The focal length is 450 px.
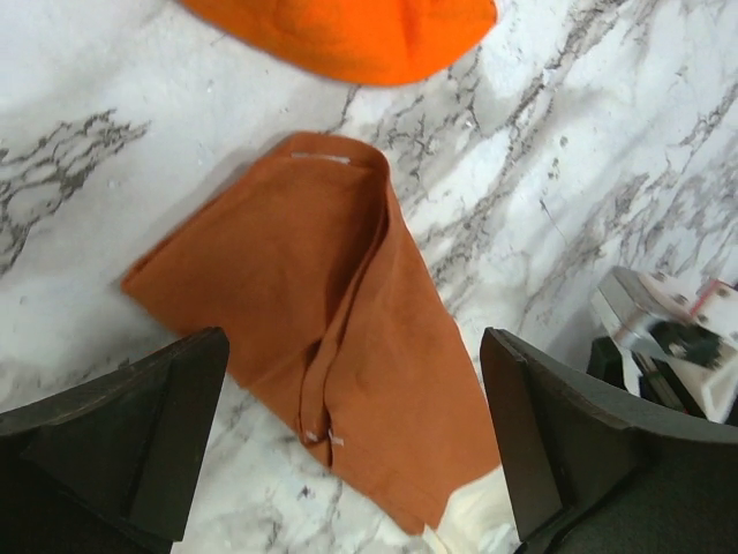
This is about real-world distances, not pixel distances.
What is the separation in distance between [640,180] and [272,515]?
0.301 metres

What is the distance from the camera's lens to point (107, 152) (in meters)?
0.133

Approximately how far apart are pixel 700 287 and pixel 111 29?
1.561ft

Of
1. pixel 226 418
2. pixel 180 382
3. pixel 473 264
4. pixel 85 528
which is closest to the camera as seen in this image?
pixel 85 528

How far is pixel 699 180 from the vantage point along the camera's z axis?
0.349 metres

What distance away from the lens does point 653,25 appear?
0.262 m

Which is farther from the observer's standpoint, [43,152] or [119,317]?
[119,317]

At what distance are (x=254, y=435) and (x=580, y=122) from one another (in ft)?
0.764

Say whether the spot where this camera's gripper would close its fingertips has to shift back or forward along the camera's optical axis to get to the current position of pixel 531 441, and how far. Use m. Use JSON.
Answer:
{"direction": "back", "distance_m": 0.046}

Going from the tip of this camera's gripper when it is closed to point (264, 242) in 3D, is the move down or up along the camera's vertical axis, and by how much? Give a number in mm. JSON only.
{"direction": "up", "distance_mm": 33}

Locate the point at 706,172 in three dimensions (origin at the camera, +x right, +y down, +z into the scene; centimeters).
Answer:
(26.2, -8.6, 35.1)

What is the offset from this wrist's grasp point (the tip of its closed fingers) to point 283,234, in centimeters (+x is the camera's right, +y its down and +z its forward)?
(-2.6, -3.6, 1.5)

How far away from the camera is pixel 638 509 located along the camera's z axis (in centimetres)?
6.3

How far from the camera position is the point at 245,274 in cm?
16.1

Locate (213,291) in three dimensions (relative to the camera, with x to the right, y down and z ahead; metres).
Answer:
(-0.055, 0.003, 0.157)

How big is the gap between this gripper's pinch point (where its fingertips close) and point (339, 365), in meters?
0.043

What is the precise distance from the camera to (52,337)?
13.8 centimetres

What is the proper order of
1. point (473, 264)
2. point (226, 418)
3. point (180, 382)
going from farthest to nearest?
point (473, 264)
point (226, 418)
point (180, 382)

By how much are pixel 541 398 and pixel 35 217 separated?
0.143 metres

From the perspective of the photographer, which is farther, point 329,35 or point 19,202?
point 329,35

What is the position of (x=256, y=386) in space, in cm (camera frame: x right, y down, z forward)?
(-4.6, 4.1, 17.7)

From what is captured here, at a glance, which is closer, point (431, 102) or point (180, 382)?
point (180, 382)

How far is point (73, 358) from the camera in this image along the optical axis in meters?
0.143

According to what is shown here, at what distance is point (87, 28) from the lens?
122 mm

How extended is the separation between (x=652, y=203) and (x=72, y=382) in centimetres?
35.3

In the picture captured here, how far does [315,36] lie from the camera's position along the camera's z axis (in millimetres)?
143

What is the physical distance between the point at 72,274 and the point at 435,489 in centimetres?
20.3
